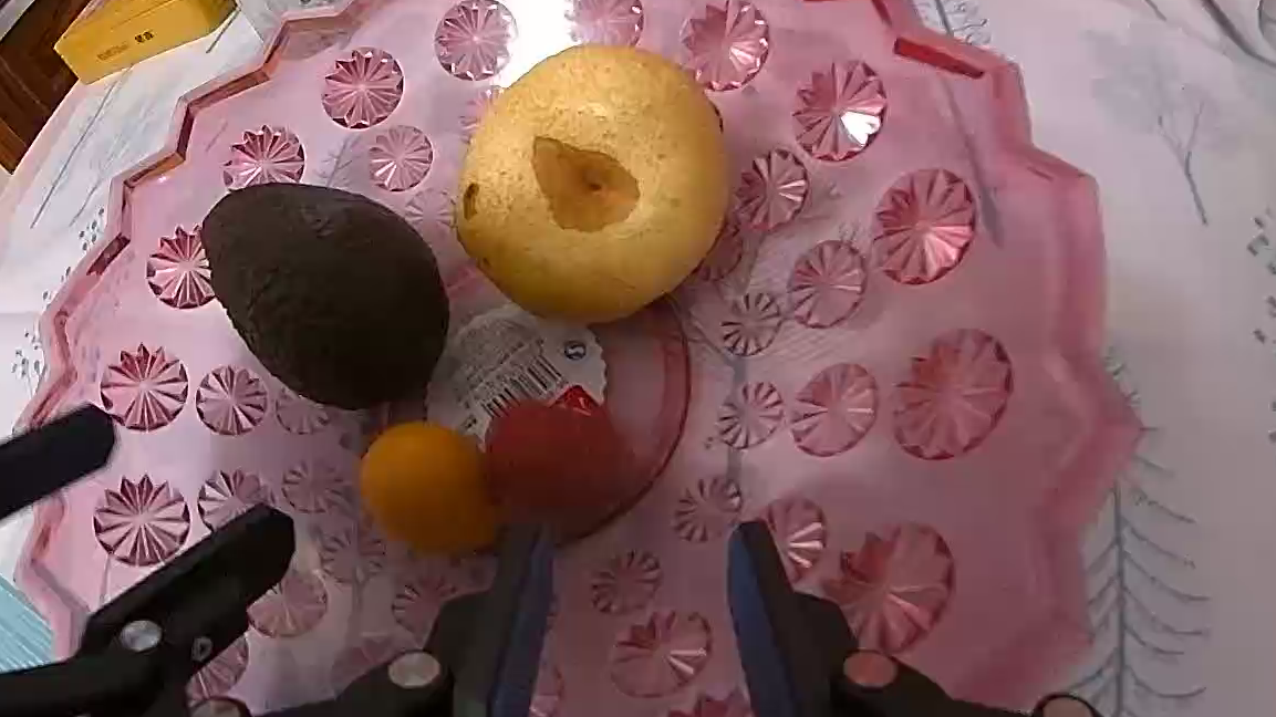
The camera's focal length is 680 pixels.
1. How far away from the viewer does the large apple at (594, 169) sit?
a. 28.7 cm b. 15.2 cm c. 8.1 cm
b. 15.2 cm
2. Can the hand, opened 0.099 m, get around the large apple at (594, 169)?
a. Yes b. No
a. Yes
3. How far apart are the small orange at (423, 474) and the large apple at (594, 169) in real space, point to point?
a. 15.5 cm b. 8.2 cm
b. 8.2 cm
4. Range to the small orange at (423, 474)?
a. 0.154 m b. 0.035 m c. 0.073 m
a. 0.154 m
